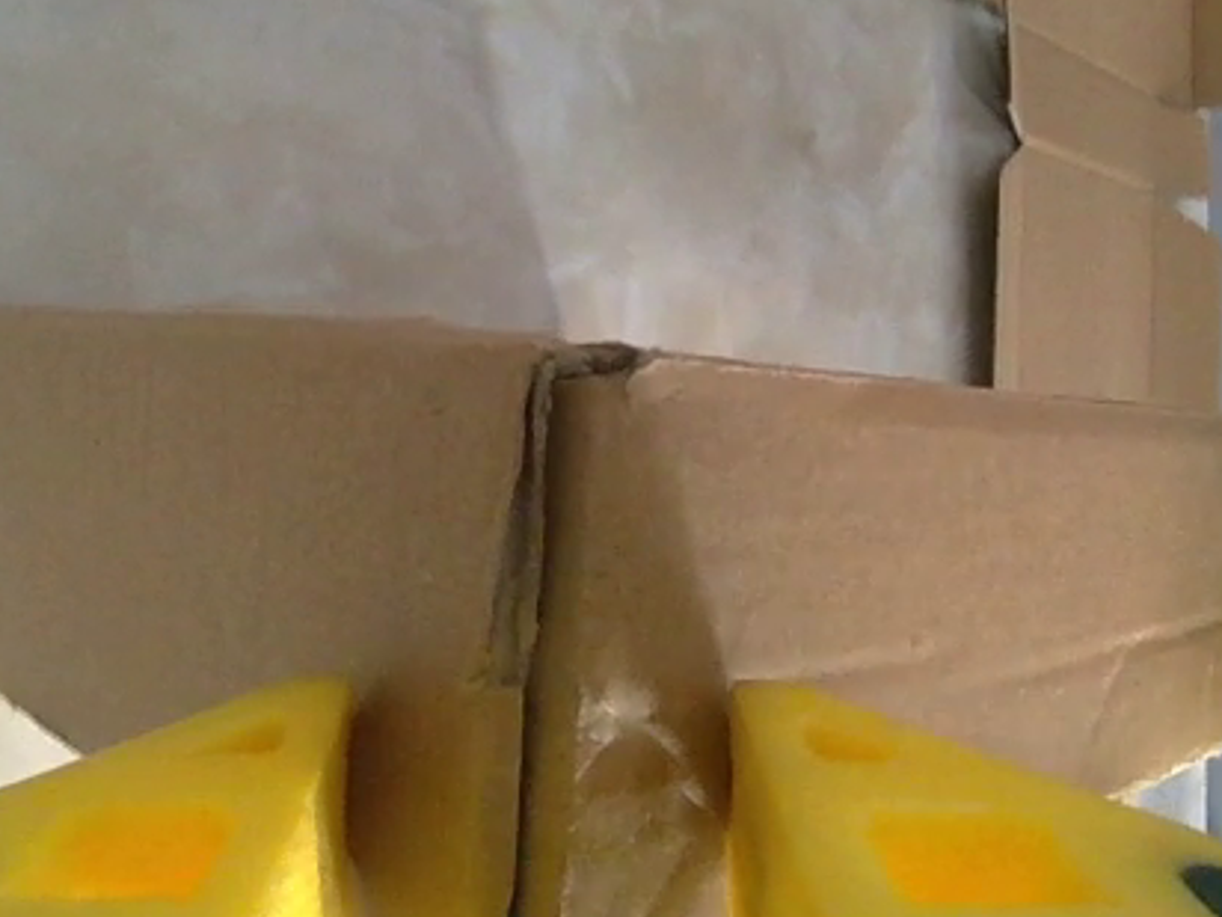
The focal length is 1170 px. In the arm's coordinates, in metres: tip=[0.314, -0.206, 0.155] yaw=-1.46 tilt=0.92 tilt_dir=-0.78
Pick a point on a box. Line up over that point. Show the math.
Box: pixel (544, 544)
Spot straight below the gripper: (545, 744)
Offset right in the image: about -0.010 m
Offset up in the image: about 0.018 m
Image right, in the arm's axes = (cos(yaw), sin(yaw)) = (cos(-1.46), sin(-1.46)) = (0.111, -0.994)
Image up, in the arm's axes = (-sin(yaw), cos(yaw)) = (0.994, 0.111)
Move = offset right * image right + offset up * image up = -0.010 * (0.111, -0.994) + 0.018 * (0.994, 0.111) = (0.017, 0.012) m
Target = tip + move = (0.314, -0.206) + (0.017, 0.012) = (0.331, -0.194) m
Length of the move = sqrt(0.017^2 + 0.012^2) = 0.021 m
Lined up before the move (within 0.02 m)? 0.021 >= 0.02, so no
